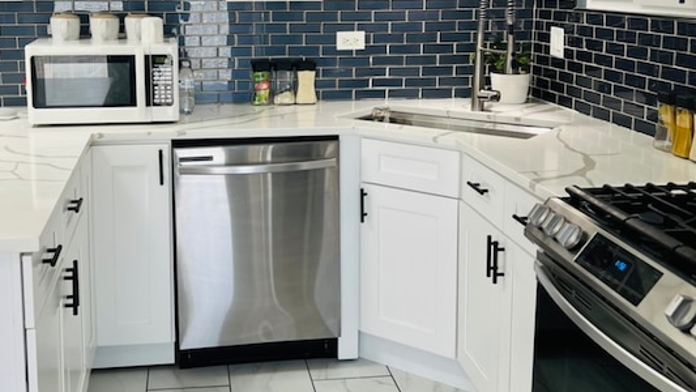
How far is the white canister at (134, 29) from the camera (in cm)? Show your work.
Edges: (136, 13), (136, 42)
Actual size ≈ 11.6 cm
Size in the image = 42 − 13 = 29 px
Focal length ≈ 840 px
Depth = focal length × actual size / size in the image = 840 × 11.6 / 29 = 336.0 cm
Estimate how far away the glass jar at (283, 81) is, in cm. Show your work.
Edges: (283, 58), (284, 105)
Actual size ≈ 20.0 cm
Size in the image = √((284 − 283)² + (105 − 58)²) = 47 px
Depth = focal length × actual size / size in the image = 840 × 20.0 / 47 = 357.4 cm
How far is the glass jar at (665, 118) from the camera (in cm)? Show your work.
Edges: (668, 91), (663, 150)
Actual size ≈ 18.1 cm
Size in the image = √((668 − 663)² + (150 − 91)²) = 59 px
Depth = focal length × actual size / size in the image = 840 × 18.1 / 59 = 257.7 cm
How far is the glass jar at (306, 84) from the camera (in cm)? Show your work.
Edges: (306, 58), (306, 104)
Actual size ≈ 19.6 cm
Size in the image = 104 − 58 = 46 px
Depth = focal length × actual size / size in the image = 840 × 19.6 / 46 = 357.9 cm
